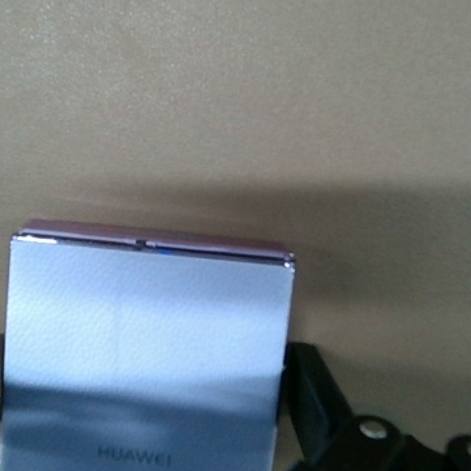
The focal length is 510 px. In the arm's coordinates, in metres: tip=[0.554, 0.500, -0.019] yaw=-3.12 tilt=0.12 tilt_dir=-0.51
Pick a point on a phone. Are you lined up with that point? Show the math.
Phone: pixel (146, 359)
Going straight down, the gripper lands at: (147, 356)
Gap right in the picture ≈ 0.004 m
Gap up in the picture ≈ 0.013 m
Picture right, in the arm's axes = (cos(yaw), sin(yaw)) = (cos(-3.12), sin(-3.12)) = (-1.000, -0.022)
Picture up, in the arm's axes = (-sin(yaw), cos(yaw)) = (0.022, -1.000)
Move = gap right × picture right + gap up × picture up = 0.004 × (-1.000, -0.022) + 0.013 × (0.022, -1.000) = (-0.004, -0.013) m
Goal = tip + move = (0.554, 0.500) + (-0.004, -0.013) = (0.550, 0.487) m
Length of the move = √((-0.004)² + (-0.013)²) = 0.014 m
Lined up (within 0.02 m)? 0.014 < 0.02, so yes
